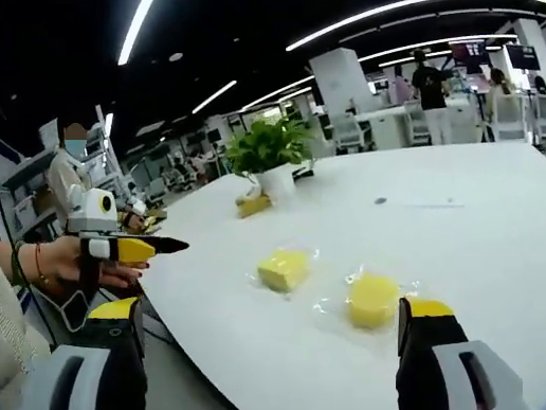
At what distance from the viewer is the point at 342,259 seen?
43.7 centimetres

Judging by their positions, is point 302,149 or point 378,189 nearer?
point 378,189

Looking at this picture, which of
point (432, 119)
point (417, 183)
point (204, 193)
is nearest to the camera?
point (417, 183)

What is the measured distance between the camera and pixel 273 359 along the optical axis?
27.0 centimetres

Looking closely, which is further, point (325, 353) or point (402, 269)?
point (402, 269)

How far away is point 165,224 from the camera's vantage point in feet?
4.084

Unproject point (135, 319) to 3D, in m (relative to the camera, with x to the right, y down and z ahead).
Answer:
(-0.066, 0.055, 0.082)

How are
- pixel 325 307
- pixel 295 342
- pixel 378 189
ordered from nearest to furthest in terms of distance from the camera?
pixel 295 342 < pixel 325 307 < pixel 378 189

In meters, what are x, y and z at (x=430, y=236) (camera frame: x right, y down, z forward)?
(0.324, 0.066, 0.375)

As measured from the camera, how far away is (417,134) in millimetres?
2489

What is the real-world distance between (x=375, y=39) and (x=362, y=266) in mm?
6355

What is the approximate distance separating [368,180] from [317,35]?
414.0 centimetres

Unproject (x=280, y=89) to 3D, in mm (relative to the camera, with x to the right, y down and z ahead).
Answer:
(203, -2852, 5008)

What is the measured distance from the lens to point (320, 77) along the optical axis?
4745 millimetres

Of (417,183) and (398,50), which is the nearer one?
(417,183)

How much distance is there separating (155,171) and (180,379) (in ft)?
19.175

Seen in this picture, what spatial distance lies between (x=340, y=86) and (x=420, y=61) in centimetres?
306.5

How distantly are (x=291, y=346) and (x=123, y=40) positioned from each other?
9.899 ft

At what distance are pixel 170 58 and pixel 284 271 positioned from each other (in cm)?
388.4

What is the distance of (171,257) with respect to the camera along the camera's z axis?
743mm

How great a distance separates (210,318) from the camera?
39.6 centimetres

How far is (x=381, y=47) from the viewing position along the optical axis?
4.221m

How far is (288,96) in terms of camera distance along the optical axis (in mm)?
5073
